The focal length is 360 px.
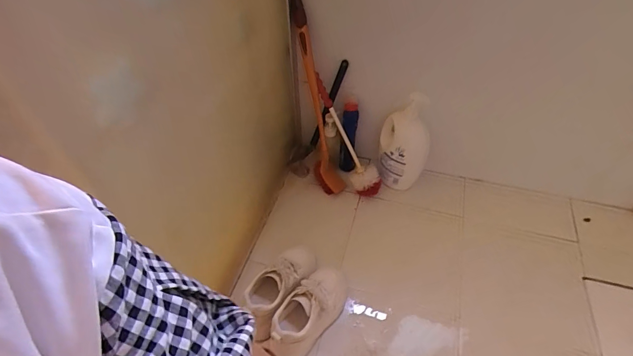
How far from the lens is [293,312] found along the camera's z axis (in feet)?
2.516

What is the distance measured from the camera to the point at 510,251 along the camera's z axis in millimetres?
973

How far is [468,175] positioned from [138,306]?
3.407 feet

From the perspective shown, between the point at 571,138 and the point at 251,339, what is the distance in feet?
3.394

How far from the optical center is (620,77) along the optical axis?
87.6cm

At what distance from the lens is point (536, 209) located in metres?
1.066

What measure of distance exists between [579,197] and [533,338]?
489 millimetres

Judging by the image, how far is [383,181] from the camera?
1085 mm

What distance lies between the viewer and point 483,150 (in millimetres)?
1068

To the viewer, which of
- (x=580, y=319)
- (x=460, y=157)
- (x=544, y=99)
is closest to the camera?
(x=580, y=319)

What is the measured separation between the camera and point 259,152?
0.934 metres

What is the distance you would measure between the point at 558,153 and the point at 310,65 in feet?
2.444

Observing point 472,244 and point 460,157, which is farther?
point 460,157

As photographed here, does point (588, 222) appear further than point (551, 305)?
Yes

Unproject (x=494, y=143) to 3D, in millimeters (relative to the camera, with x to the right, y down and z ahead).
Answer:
(522, -100, 1055)

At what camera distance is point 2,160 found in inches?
7.56

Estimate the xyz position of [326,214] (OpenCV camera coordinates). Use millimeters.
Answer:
(30, 108, 1077)

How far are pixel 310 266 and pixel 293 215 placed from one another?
24.9 cm

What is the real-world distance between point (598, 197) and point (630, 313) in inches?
13.38

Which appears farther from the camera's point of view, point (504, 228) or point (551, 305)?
point (504, 228)

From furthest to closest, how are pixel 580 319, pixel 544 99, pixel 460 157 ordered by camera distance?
pixel 460 157 → pixel 544 99 → pixel 580 319

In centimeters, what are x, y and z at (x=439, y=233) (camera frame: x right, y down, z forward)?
(34.6, 15.6, 101.5)

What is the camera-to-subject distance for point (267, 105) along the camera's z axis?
37.63 inches
